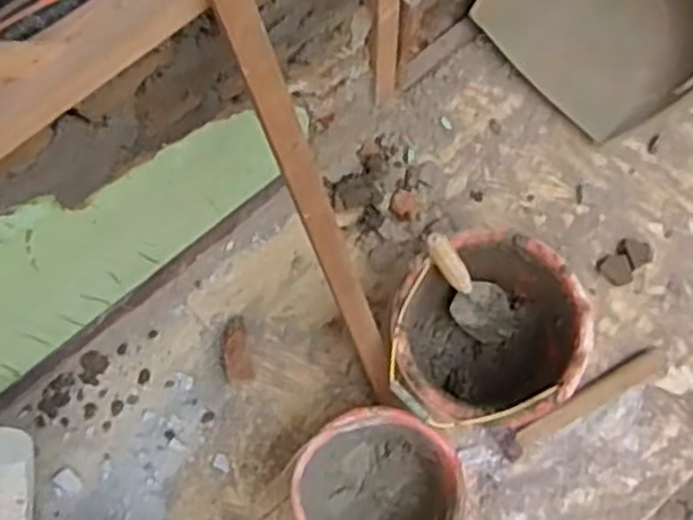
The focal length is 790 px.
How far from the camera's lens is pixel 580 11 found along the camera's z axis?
155.5 cm

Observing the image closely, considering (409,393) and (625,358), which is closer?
(409,393)

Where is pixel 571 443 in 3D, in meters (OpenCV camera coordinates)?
(0.385, 0.315, 1.359)

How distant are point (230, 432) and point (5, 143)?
29.09 inches

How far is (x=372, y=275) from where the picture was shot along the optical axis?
4.760 feet

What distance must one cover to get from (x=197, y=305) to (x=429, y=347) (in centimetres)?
42.2

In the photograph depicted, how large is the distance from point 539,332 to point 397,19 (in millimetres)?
558

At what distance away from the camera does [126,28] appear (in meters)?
0.80

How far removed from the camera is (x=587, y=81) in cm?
152.5

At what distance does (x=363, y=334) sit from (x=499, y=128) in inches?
21.83

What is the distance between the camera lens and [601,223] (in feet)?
4.77

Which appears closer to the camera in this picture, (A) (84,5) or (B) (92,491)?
(A) (84,5)

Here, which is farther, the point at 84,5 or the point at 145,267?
the point at 145,267

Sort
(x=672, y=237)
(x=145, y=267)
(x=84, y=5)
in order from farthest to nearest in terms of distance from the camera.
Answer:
(x=672, y=237)
(x=145, y=267)
(x=84, y=5)

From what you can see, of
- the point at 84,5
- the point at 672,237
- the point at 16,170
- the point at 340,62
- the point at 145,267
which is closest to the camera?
the point at 84,5

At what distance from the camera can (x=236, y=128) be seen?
3.701 feet

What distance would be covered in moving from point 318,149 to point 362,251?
203 millimetres

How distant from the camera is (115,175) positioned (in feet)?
3.30

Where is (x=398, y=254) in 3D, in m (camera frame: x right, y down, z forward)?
(0.095, -0.009, 1.447)

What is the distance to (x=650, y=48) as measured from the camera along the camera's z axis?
153.3 centimetres

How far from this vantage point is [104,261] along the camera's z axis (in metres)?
1.19

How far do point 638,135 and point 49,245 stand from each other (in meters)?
1.07

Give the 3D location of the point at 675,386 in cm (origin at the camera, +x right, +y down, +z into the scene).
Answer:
(57.3, 22.0, 138.5)
